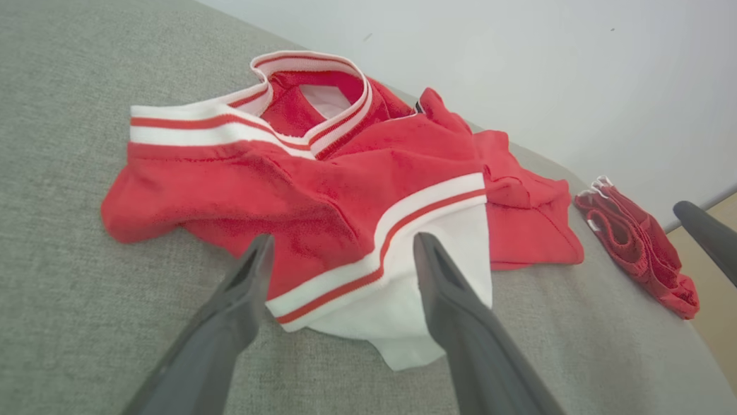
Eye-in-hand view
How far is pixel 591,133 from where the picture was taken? 81.1 centimeters.
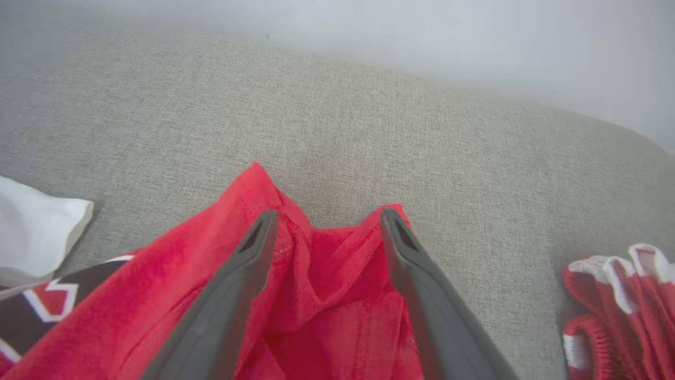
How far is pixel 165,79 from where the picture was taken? 19.0 centimeters.
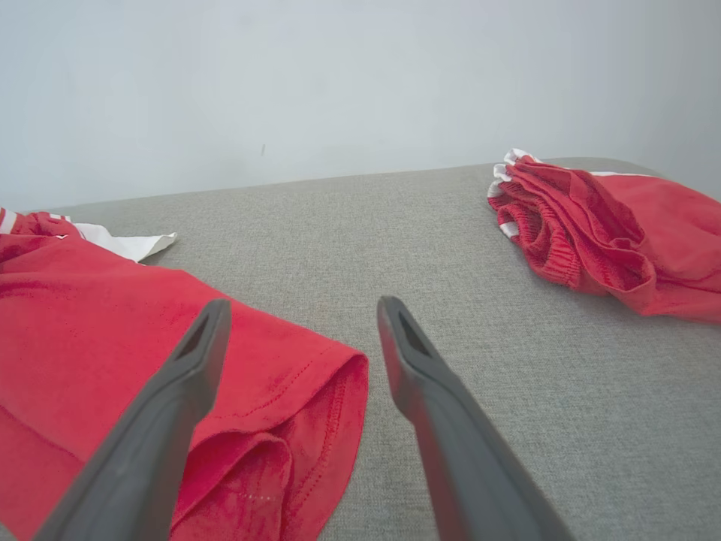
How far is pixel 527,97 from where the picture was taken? 56.5 centimeters.
